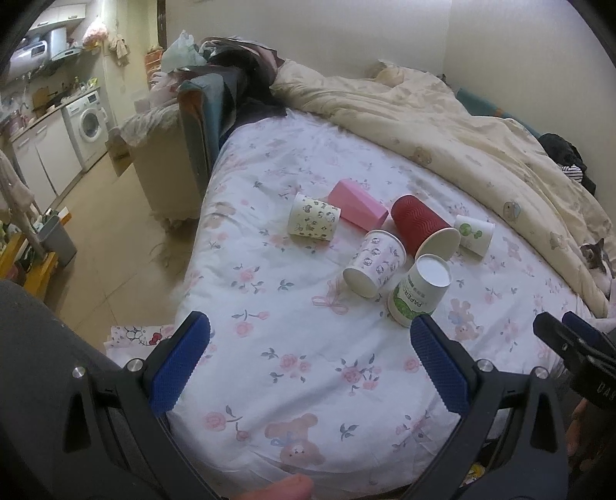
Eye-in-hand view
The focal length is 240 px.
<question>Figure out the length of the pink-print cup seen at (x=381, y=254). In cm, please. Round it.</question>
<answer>9 cm</answer>
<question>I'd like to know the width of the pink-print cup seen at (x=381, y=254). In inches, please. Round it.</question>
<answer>2 in</answer>
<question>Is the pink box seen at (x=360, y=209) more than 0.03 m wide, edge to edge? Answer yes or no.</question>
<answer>yes</answer>
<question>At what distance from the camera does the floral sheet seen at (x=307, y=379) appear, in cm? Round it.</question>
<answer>22 cm</answer>
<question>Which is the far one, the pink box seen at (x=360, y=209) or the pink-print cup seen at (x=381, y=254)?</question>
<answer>the pink box</answer>
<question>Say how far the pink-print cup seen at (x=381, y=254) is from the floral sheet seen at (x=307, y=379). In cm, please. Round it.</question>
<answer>17 cm</answer>
